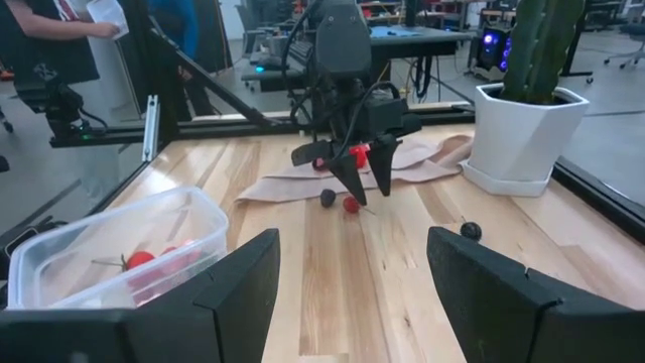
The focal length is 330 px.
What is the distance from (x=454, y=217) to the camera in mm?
456

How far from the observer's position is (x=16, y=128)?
367.0 centimetres

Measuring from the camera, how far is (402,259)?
1.275 ft

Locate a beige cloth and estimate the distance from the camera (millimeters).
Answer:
(292, 186), 542 millimeters

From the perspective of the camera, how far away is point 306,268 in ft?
1.256

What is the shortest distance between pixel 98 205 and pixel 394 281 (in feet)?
1.572

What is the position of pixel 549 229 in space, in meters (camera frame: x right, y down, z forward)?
(0.296, 0.060, 0.423)

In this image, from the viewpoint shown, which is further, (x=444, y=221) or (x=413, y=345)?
(x=444, y=221)

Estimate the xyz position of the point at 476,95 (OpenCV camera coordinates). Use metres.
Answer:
(0.239, -0.137, 0.507)

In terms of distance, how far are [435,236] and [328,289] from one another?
0.895 feet

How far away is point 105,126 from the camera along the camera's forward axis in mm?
810

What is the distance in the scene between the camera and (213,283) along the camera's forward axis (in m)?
0.067

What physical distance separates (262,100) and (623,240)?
96.2cm

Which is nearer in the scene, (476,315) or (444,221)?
(476,315)

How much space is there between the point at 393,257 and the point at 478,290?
324mm

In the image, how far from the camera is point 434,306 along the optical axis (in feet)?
1.075

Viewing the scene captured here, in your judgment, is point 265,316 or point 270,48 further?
point 270,48

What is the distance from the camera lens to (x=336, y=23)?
34.5cm

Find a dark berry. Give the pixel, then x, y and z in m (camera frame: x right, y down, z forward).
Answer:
(328, 198), at (0.007, 0.023, 0.489)
